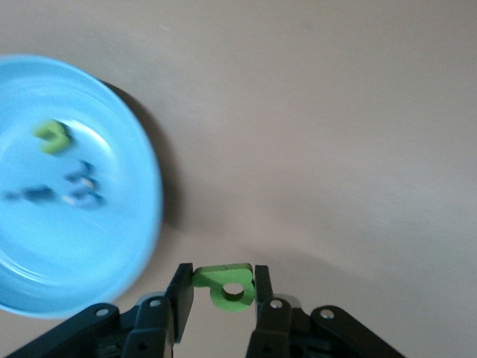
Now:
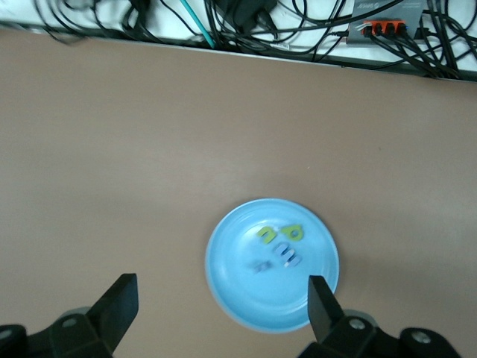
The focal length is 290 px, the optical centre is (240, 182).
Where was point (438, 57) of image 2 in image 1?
out of view
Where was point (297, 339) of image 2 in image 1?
hidden
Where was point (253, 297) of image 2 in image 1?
[10, 245]
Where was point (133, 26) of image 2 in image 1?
out of view
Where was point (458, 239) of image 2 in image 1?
[385, 237]
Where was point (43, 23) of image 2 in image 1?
out of view
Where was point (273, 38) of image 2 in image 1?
out of view
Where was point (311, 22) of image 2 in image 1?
out of view
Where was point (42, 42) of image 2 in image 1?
out of view
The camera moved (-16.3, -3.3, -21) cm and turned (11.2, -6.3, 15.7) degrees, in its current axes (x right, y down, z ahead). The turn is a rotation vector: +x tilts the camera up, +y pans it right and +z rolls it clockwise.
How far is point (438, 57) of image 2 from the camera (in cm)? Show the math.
In image 1: out of view, so can't triangulate
Depth ≈ 42.7 cm
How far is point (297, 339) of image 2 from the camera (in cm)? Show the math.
In image 1: hidden, so can't triangulate
Depth ≈ 44.7 cm
